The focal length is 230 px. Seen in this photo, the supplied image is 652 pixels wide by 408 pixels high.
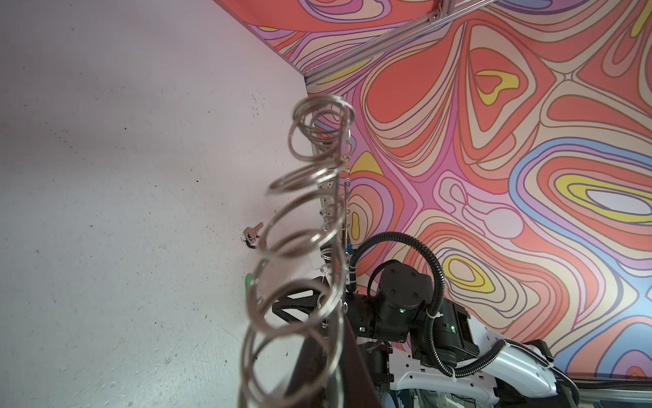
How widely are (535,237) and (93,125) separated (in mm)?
913

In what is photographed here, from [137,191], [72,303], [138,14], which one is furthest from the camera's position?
[138,14]

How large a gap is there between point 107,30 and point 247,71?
249 mm

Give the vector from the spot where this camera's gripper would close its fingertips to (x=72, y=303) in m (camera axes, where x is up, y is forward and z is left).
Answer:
(-0.030, 0.097, 0.214)

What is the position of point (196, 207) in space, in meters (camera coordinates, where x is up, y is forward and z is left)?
(-0.009, 0.313, 0.180)

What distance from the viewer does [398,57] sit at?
2.378 feet

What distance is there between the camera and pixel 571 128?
582 millimetres

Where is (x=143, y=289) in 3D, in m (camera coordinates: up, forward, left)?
(-0.087, 0.239, 0.194)

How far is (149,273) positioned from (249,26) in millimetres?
556

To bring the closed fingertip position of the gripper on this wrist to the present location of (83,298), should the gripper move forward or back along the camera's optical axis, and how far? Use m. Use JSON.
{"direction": "forward", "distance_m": 0.104}

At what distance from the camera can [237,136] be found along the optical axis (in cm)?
41.3

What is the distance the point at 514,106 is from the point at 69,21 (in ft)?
2.85

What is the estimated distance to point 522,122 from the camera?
0.62 metres

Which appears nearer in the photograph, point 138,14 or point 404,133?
point 138,14

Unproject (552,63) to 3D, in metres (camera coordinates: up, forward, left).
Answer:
(0.332, 0.589, -0.580)

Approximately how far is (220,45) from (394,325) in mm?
526

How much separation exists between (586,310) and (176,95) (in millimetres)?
1030

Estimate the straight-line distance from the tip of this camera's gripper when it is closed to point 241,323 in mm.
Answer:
306

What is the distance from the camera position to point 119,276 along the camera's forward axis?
223 millimetres

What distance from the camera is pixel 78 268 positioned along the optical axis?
199mm

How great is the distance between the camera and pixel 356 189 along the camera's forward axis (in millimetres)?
809

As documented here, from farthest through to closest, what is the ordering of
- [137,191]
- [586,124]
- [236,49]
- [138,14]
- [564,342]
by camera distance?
[564,342] > [586,124] > [236,49] > [138,14] > [137,191]

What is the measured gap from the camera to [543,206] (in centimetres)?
61.5

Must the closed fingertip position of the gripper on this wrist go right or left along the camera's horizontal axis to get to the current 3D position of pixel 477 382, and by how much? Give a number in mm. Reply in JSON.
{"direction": "right", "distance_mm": 277}

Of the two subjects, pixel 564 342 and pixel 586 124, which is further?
pixel 564 342

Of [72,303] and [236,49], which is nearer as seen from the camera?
[72,303]

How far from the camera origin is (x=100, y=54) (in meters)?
0.24
